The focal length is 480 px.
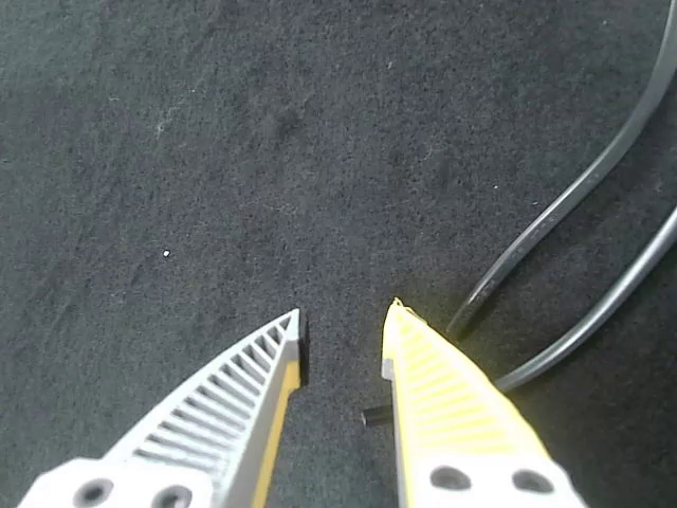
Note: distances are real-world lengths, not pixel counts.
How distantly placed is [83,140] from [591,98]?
0.19 m

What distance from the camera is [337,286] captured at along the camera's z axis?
0.16 meters

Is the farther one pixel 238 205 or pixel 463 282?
pixel 238 205

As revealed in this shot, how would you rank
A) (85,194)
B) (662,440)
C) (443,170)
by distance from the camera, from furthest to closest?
(85,194) > (443,170) > (662,440)

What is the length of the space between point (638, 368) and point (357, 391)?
7.6cm

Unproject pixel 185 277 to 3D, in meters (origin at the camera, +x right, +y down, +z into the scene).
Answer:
(-0.052, 0.011, 0.176)

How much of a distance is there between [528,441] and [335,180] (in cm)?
10.5

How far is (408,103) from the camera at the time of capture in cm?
15.9

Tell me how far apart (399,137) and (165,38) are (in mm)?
111

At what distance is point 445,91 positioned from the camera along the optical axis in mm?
155

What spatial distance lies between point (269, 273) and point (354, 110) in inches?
2.49

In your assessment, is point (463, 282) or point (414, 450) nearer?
point (414, 450)

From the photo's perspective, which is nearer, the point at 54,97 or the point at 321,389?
the point at 321,389

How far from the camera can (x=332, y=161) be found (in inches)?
6.47

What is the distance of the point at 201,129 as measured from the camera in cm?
18.5

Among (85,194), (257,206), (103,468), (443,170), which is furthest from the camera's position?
(85,194)

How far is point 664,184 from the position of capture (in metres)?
0.13

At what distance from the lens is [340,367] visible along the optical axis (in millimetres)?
152

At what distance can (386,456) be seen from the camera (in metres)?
0.14

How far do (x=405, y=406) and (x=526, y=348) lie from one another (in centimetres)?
6.1

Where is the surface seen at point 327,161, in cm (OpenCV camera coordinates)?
(0.0, -3.0, 16.5)

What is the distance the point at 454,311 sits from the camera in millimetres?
143

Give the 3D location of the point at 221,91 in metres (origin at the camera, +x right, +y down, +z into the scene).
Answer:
(-0.041, -0.060, 0.185)
